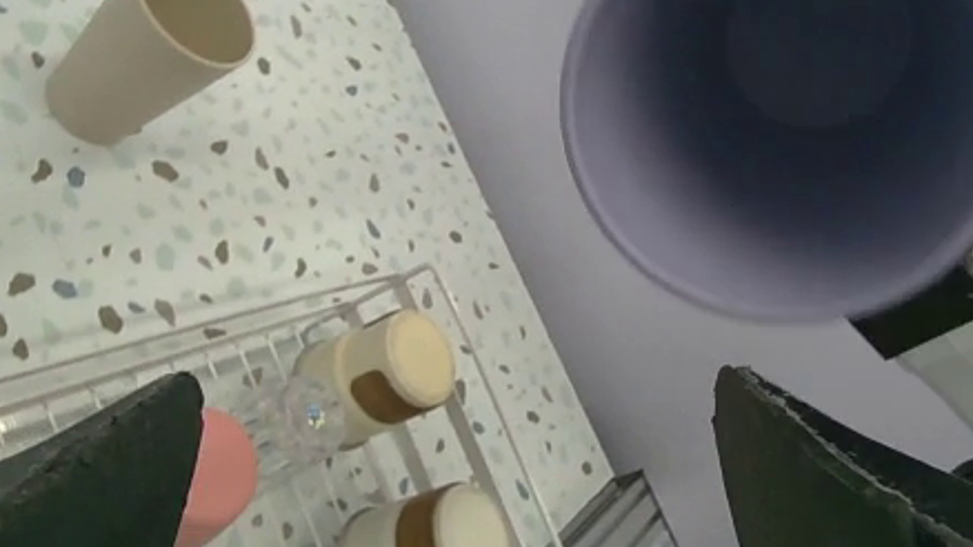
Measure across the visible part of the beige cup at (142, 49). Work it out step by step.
Actual size ≈ 7.5 cm
Edge pixels: (93, 13), (197, 90)
Size in pixels = sqrt((197 - 93)^2 + (90 - 13)^2) = 129 px
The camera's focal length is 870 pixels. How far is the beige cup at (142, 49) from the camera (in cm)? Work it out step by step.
Distance from the camera = focal length * actual size / size in pixels = 870 * 7.5 / 129 = 50.6 cm
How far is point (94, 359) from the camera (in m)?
0.519
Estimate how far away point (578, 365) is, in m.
0.989
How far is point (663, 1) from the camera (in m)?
0.186
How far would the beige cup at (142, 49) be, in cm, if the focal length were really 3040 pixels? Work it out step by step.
Distance from the camera = focal length * actual size / size in pixels = 3040 * 7.5 / 129 = 176.7 cm
